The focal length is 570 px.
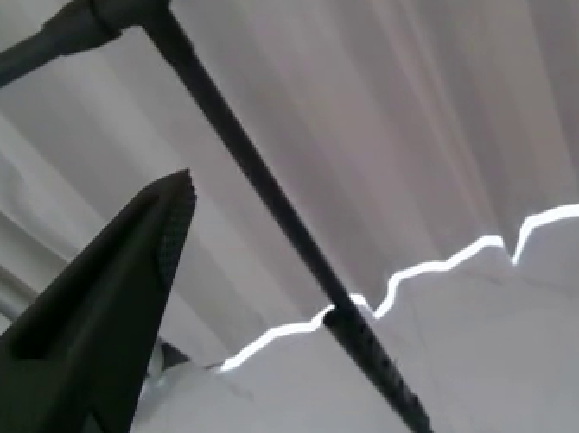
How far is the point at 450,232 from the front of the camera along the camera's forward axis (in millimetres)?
1532

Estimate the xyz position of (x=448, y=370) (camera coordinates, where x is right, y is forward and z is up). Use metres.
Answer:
(0.390, 1.344, -0.377)

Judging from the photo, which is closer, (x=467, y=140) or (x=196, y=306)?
(x=467, y=140)

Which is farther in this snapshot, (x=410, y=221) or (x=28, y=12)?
(x=410, y=221)

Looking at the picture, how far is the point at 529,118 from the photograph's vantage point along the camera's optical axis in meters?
1.320

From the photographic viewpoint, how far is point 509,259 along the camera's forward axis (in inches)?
58.12

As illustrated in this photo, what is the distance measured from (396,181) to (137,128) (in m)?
0.630

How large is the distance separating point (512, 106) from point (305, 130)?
0.506 meters

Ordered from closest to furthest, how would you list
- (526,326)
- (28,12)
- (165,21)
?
(165,21) → (28,12) → (526,326)

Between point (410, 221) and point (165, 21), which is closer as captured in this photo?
point (165, 21)

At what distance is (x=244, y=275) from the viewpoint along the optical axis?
5.126 ft

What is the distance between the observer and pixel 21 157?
4.148ft

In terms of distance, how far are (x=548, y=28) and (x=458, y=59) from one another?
0.211 metres

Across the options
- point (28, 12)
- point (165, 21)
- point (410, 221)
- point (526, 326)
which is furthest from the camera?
point (410, 221)

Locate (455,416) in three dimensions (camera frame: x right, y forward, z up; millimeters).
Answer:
(381, 1256, -460)

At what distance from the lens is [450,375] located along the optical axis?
1330 millimetres

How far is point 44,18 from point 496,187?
3.618 feet

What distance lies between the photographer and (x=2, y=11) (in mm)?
1109

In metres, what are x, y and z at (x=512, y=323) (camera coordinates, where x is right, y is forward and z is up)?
(0.553, 1.340, -0.267)

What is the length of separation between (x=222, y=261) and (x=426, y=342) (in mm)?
576

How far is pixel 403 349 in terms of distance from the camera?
1453mm

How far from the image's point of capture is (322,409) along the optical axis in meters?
1.444

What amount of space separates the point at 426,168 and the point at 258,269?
528 mm
